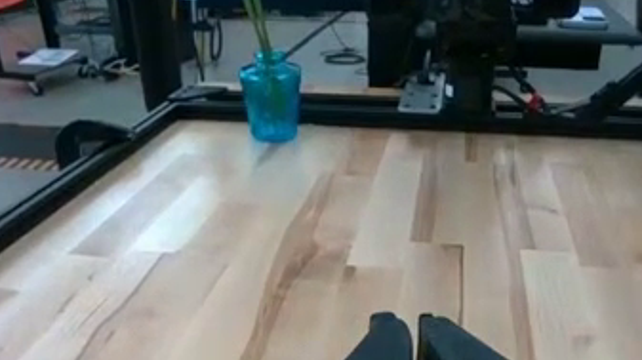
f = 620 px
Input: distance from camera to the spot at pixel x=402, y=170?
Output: 0.633 metres
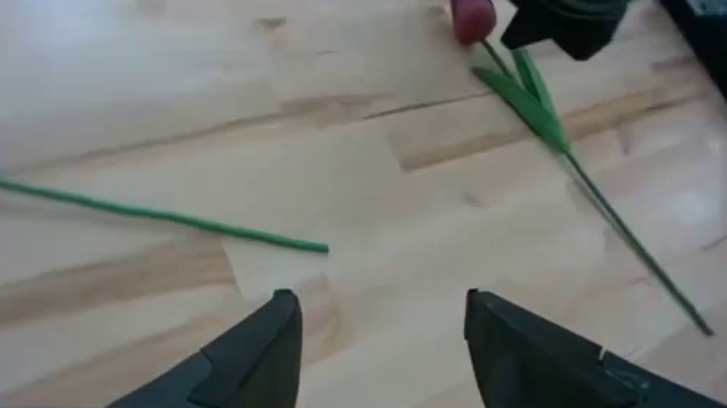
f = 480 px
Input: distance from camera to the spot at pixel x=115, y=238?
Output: 0.231 metres
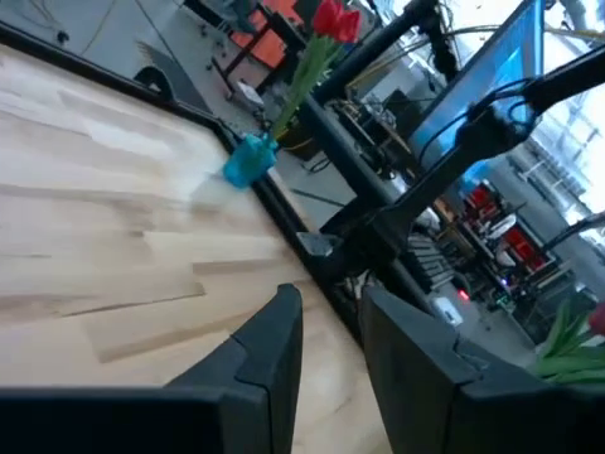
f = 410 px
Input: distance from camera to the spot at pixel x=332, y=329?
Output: 0.630 metres
